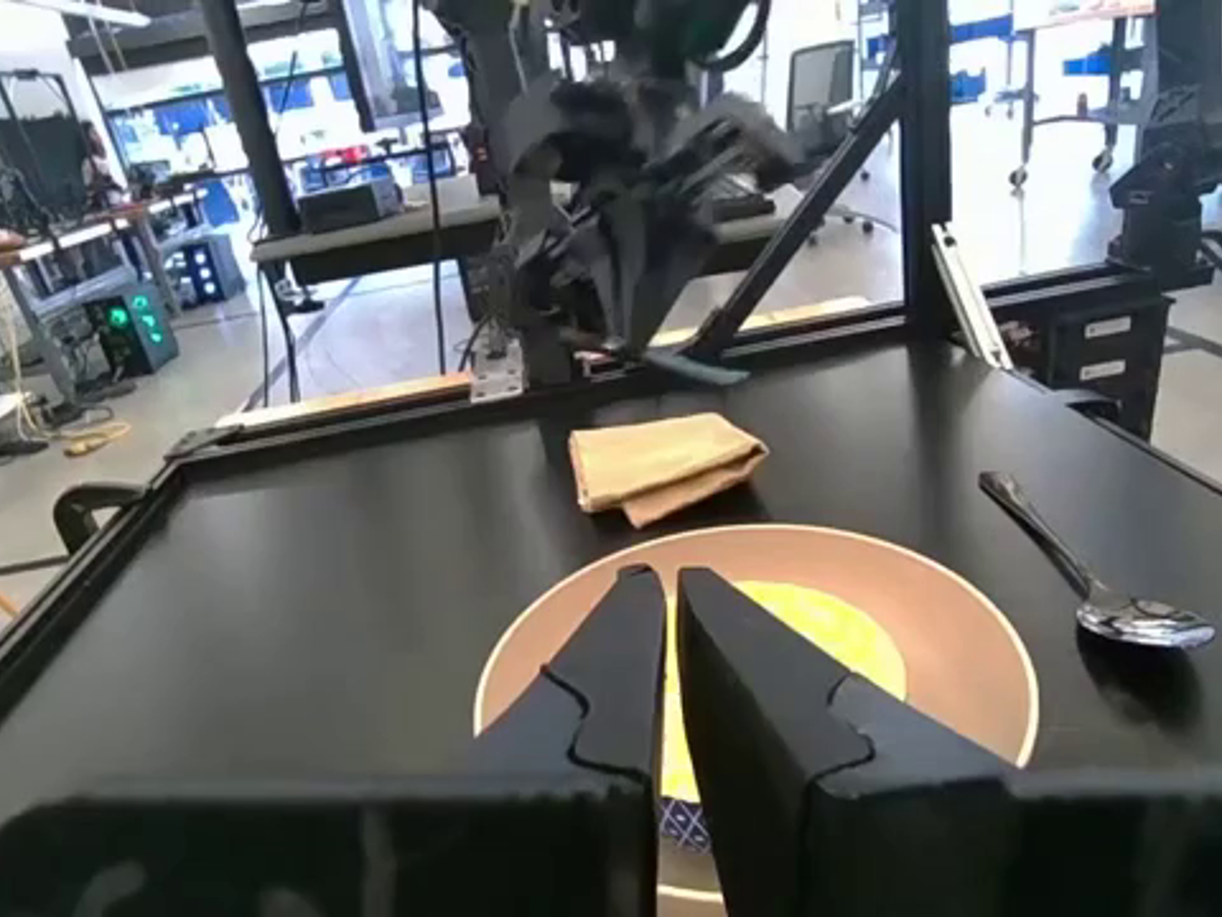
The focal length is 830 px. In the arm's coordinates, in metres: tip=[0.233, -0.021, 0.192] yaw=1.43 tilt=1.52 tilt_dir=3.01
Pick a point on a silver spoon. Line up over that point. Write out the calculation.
Silver spoon: at (1126, 620)
Spot straight below the gripper: below the image
Offset right in the image ≈ 0.195 m
Offset up in the image ≈ 0.215 m
Image right, in the arm's axes = (cos(yaw), sin(yaw)) = (cos(1.43), sin(1.43)) = (0.140, 0.990)
Image up, in the arm's axes = (-sin(yaw), cos(yaw)) = (-0.990, 0.140)
Move = offset right × image right + offset up × image up = 0.195 × (0.140, 0.990) + 0.215 × (-0.990, 0.140) = (-0.186, 0.223) m
Goal = tip + move = (0.233, -0.021) + (-0.186, 0.223) = (0.047, 0.202) m
Length of the move = √((-0.186)² + 0.223²) = 0.290 m
Lined up to begin with (within 0.02 m)? 0.290 ≥ 0.02, so no
